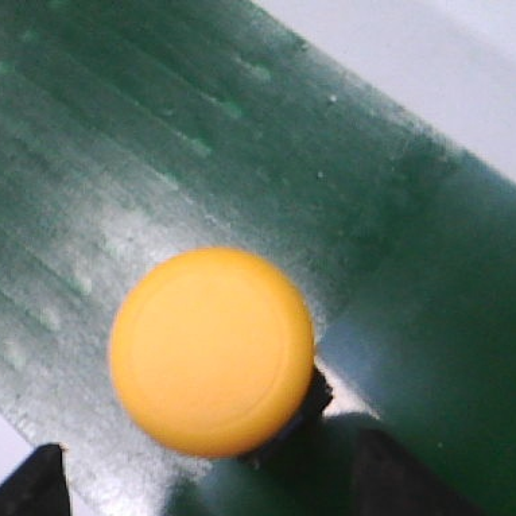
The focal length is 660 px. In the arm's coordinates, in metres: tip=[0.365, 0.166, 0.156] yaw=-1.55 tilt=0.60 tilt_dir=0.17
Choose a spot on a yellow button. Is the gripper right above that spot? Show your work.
Yellow button: pixel (213, 333)
Going straight down, the gripper lands at: (247, 481)
Error right in the image ≈ -0.001 m
Error up in the image ≈ 0.028 m
Image right, in the arm's axes = (cos(yaw), sin(yaw)) = (cos(-1.55), sin(-1.55)) = (0.021, -1.000)
Image up, in the arm's axes = (-sin(yaw), cos(yaw)) = (1.000, 0.021)
Move = error right × image right + error up × image up = -0.001 × (0.021, -1.000) + 0.028 × (1.000, 0.021) = (0.028, 0.002) m
Target = tip + move = (0.365, 0.166) + (0.028, 0.002) = (0.393, 0.168) m
Length of the move = √(0.028² + 0.002²) = 0.028 m
Lined up (within 0.02 m)? 0.028 ≥ 0.02, so no
